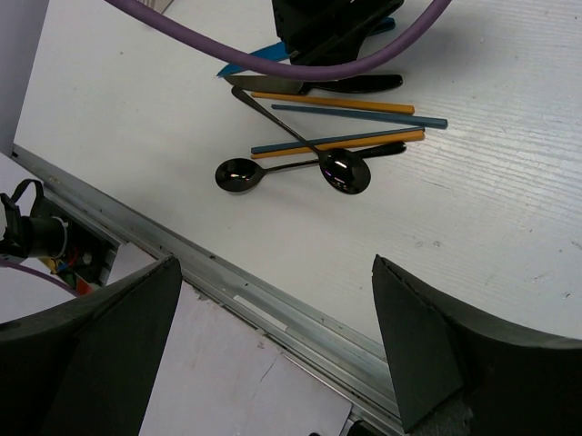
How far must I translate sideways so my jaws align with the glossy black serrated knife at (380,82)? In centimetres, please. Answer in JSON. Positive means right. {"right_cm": 9.1}
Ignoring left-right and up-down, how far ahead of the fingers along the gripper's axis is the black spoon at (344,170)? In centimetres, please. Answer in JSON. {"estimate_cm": 18.1}
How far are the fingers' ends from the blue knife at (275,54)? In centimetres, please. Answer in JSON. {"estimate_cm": 32.7}
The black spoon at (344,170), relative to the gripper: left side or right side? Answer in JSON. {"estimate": "right"}
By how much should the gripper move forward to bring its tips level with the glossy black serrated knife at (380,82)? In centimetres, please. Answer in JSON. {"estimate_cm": 24.0}
